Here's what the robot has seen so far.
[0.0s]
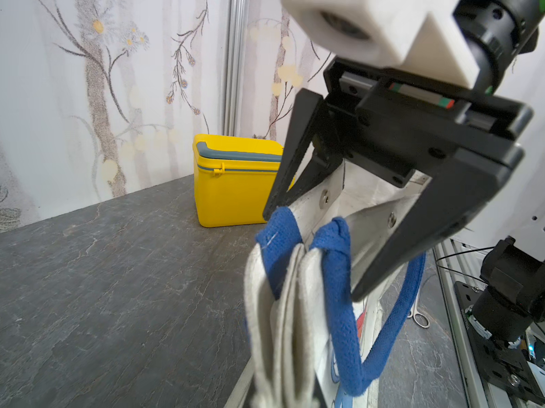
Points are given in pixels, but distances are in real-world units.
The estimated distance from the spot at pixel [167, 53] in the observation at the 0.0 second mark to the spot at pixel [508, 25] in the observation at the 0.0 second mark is 58.5cm.
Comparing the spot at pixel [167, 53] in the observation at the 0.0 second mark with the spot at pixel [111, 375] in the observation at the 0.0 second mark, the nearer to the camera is the spot at pixel [111, 375] in the observation at the 0.0 second mark.
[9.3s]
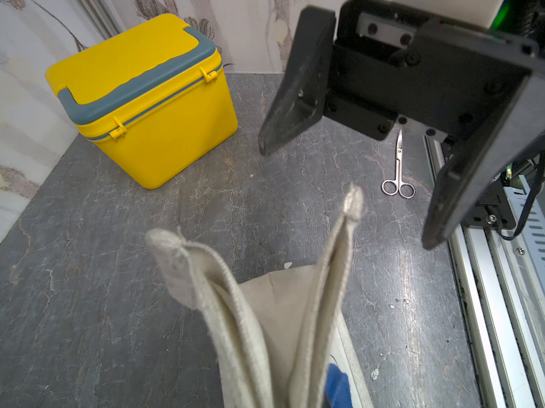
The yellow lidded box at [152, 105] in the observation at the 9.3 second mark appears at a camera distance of 29.4cm.
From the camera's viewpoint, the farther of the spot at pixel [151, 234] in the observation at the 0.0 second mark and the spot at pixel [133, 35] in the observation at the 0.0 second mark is the spot at pixel [133, 35] in the observation at the 0.0 second mark.
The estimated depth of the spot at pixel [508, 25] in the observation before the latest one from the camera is 9.1cm.
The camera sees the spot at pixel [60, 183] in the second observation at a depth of 39.6cm.
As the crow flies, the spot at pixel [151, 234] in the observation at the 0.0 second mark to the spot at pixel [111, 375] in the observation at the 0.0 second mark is 19.7cm.
